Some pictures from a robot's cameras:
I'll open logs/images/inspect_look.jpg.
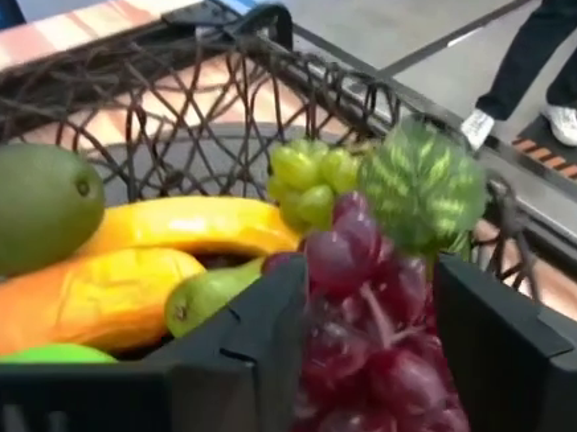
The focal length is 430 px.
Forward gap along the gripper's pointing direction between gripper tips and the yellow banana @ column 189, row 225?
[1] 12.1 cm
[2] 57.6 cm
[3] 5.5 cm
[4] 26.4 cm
[1] 12.1 cm
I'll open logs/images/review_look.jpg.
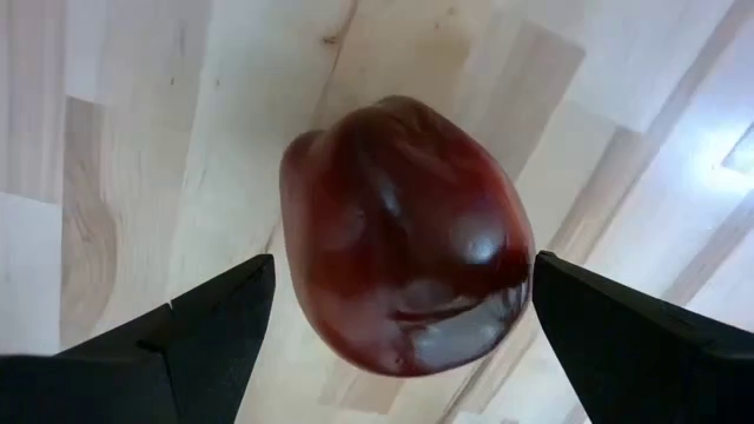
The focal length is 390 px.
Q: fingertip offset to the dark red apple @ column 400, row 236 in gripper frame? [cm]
left: 0.4 cm, up: 1.7 cm and back: 1.1 cm
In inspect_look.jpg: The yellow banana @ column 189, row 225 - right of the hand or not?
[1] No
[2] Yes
[1] No
